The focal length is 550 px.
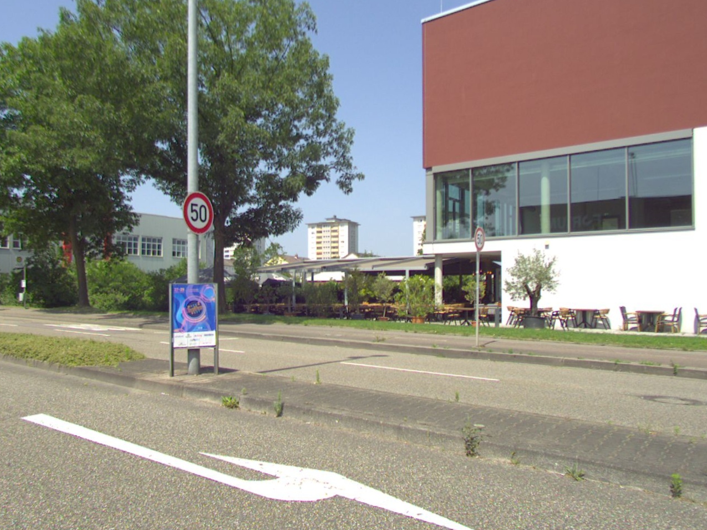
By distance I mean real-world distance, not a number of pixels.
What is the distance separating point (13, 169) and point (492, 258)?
24.5 meters

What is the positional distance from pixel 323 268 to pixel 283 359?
63.8 feet

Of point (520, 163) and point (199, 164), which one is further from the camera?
point (199, 164)

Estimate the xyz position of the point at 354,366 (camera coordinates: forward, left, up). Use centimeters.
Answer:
(1086, 1, -191)

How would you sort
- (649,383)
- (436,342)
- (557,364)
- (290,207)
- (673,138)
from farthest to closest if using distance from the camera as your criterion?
(290,207), (673,138), (436,342), (557,364), (649,383)

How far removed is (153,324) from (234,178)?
6806 millimetres

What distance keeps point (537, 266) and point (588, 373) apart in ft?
31.8

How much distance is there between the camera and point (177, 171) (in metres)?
23.0

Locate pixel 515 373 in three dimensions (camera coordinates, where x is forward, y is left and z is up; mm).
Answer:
(10721, -2949, -1958)

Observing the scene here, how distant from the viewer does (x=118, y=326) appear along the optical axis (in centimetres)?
2188

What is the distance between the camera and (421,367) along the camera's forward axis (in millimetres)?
11214

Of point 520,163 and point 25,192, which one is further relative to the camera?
point 25,192

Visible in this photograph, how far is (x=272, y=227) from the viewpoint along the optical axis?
79.3ft

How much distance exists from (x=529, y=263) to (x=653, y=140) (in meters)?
6.83

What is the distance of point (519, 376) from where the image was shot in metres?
10.7

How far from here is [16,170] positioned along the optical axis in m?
24.3

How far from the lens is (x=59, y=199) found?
100 feet

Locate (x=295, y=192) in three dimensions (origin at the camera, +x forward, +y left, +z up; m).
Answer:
(19.90, 2.11, 2.57)

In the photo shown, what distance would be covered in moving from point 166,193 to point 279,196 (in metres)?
7.98

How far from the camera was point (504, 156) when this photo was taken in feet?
83.3

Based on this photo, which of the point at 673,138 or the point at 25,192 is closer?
the point at 673,138

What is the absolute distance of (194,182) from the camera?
74.4 feet

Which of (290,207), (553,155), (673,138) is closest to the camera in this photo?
(673,138)
